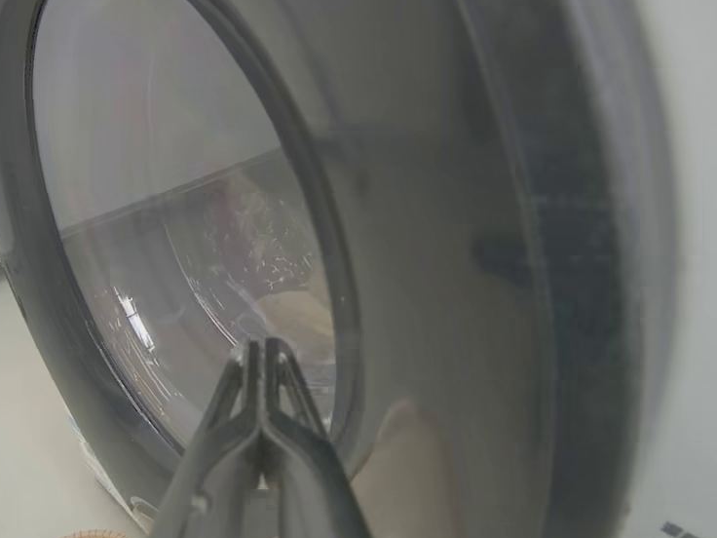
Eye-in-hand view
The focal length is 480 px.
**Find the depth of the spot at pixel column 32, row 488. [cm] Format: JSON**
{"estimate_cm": 59.2}

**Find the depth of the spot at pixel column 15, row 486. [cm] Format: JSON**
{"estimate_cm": 58.9}

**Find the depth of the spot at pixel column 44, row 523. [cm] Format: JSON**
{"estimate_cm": 55.4}

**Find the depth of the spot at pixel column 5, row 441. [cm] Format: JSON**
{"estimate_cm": 65.1}

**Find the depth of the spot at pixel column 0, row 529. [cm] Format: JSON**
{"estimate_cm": 53.4}

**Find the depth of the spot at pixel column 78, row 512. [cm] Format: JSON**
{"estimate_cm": 57.9}

